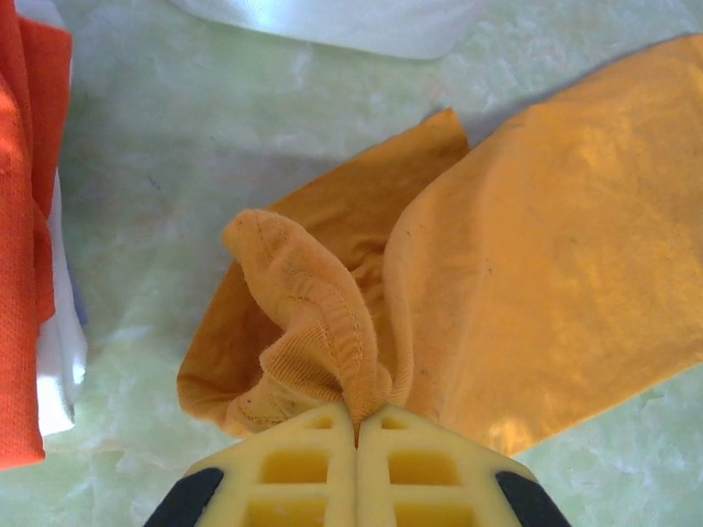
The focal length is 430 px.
Q1. At which pixel can you see the bunched cloth, and how far away, in cm?
A1. <319, 328>, 10.0 cm

